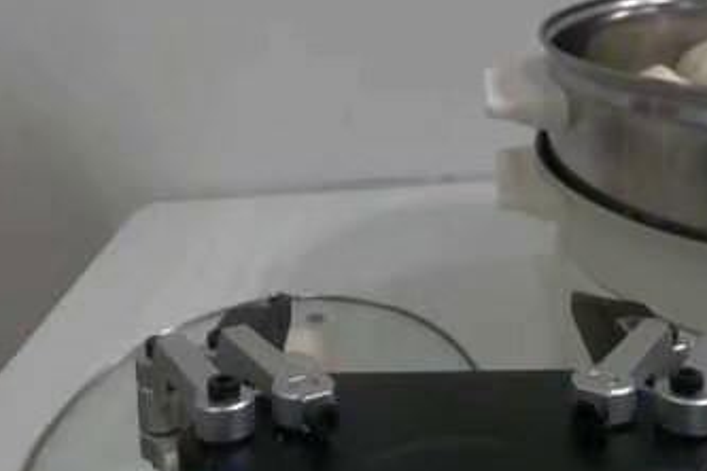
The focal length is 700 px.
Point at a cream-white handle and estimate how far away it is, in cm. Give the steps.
Position in the image: (525, 98)
Edges: (485, 93), (565, 93)
Span in the image = 565 − 485 = 80 px
Physical span ≈ 4.6 cm
Depth = focal length × physical span / span in the image = 700 × 4.6 / 80 = 40.2 cm
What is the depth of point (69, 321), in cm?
59.4
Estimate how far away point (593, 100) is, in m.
0.357
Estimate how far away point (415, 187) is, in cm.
76.4
